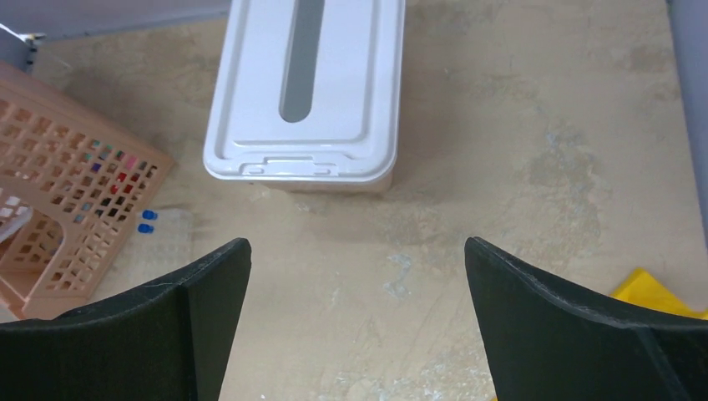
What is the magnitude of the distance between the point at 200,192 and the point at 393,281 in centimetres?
33.2

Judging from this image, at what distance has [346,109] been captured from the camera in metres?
0.369

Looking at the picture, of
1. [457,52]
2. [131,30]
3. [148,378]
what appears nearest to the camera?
[148,378]

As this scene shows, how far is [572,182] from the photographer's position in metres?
0.453

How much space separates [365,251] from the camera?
0.491m

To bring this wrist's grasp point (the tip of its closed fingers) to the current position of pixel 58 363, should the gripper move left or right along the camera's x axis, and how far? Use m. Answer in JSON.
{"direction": "left", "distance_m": 0.045}

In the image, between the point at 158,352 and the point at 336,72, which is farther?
the point at 336,72

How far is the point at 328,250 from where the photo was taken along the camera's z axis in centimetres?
50.3

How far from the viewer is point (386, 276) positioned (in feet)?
1.567

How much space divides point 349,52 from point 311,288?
0.994 ft

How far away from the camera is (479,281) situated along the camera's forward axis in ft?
0.428

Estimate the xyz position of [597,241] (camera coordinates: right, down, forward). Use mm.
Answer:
(284, 42, 431)

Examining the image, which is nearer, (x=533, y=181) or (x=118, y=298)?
(x=118, y=298)

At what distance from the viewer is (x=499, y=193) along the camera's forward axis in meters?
0.469

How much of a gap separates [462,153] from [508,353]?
0.414 m

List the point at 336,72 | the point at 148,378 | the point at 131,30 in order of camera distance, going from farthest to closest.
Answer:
1. the point at 131,30
2. the point at 336,72
3. the point at 148,378

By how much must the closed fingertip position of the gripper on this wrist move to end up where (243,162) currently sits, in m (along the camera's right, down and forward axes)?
(-0.122, -0.062, 0.232)

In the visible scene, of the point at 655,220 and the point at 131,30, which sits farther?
the point at 131,30

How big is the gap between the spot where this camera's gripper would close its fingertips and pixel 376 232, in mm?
345

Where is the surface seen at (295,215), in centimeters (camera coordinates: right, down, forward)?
(-9.5, 1.4, 52.5)

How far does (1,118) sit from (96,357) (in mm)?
470

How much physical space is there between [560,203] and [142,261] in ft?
2.002

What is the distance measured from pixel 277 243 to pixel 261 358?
157 millimetres

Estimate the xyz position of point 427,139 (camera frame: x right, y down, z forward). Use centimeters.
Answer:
(9.2, -9.3, 50.7)

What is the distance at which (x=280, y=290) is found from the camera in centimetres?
50.5

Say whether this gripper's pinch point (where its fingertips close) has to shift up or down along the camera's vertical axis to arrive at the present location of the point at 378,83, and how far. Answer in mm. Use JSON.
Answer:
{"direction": "up", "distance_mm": 140}

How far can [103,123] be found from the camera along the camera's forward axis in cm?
54.3
